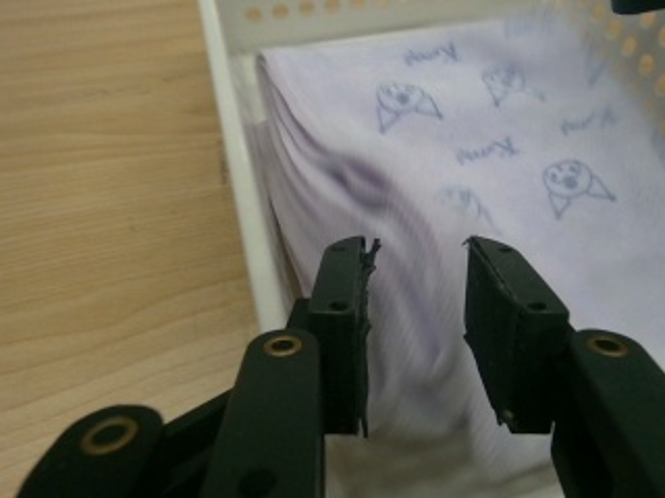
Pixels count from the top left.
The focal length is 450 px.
The range from the camera to the surface at (584, 162) is twenty centimetres.
Seen from the camera, the surface at (424, 239) lies at a depth of sixteen centimetres.
Of the surface at (32, 461) and the surface at (144, 281), the one sitting further away is the surface at (144, 281).
The surface at (161, 277) is at a depth of twenty centimetres.
The camera is separated from the surface at (368, 164) by eighteen centimetres.
The distance between the lens and the surface at (71, 266) is twenty centimetres.
The 3D distance between the surface at (424, 239) and the surface at (161, 277) comes to eleven centimetres.
